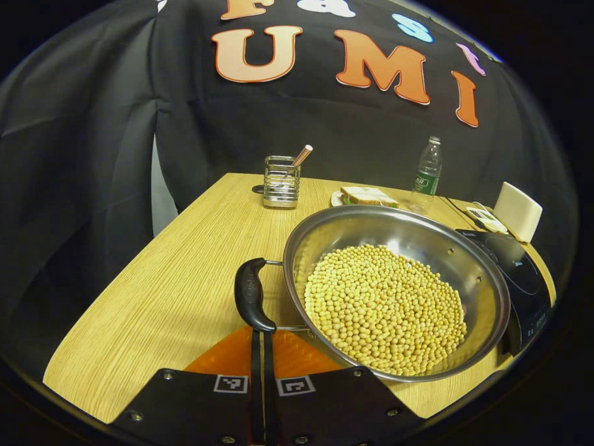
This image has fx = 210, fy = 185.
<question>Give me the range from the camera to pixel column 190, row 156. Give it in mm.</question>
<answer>about 709 mm</answer>
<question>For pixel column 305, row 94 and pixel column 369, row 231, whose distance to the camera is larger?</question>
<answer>pixel column 305, row 94</answer>
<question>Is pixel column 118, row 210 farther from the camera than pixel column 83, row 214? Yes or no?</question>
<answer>yes</answer>
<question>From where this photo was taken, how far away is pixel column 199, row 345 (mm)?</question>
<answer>about 147 mm</answer>
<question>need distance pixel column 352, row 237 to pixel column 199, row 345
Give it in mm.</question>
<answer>about 264 mm</answer>
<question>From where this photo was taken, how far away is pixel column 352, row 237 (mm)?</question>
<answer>about 317 mm</answer>
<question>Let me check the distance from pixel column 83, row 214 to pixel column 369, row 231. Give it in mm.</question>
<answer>about 707 mm</answer>
